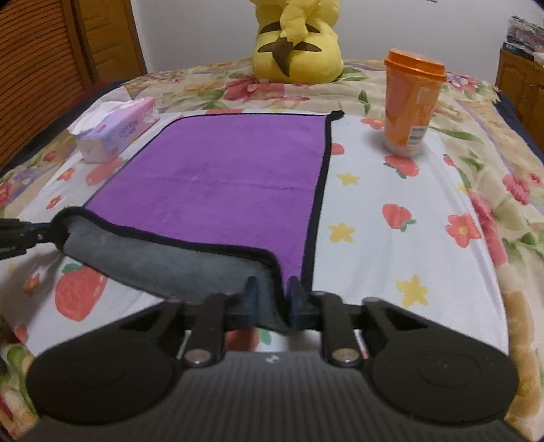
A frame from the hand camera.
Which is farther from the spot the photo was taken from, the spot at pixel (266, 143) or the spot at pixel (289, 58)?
the spot at pixel (289, 58)
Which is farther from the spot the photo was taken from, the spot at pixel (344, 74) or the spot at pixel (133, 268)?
the spot at pixel (344, 74)
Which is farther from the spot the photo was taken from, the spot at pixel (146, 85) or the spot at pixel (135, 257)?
the spot at pixel (146, 85)
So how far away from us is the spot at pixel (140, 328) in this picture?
7.0 cm
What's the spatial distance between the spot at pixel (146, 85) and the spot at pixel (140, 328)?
92.4 cm
